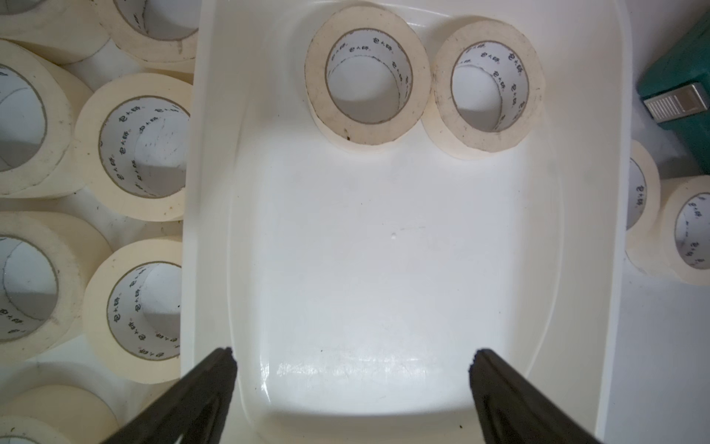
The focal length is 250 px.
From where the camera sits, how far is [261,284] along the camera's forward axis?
251mm

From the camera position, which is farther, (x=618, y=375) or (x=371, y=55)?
(x=618, y=375)

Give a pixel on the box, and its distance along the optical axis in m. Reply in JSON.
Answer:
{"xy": [383, 250], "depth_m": 0.266}

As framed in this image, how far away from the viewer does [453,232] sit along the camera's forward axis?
0.274 m

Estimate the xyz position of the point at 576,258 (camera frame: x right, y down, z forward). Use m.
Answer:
(0.211, 0.033, 0.235)

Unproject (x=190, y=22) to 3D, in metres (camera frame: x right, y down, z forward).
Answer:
(-0.160, -0.181, 0.242)

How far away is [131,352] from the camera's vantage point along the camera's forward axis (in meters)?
0.210

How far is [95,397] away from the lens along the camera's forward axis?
0.781 feet

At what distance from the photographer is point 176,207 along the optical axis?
21.1 centimetres

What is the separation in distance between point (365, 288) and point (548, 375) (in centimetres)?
20.3

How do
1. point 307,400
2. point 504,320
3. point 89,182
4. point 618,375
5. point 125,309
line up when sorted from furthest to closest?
1. point 618,375
2. point 504,320
3. point 307,400
4. point 125,309
5. point 89,182

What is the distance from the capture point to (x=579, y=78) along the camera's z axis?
0.755ft

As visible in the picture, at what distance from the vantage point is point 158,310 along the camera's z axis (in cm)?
24.4

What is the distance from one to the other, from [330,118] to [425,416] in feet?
1.015

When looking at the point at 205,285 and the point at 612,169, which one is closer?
the point at 205,285

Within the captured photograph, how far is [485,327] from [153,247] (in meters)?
0.339

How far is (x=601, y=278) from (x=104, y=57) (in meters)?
0.491

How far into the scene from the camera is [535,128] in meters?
0.273
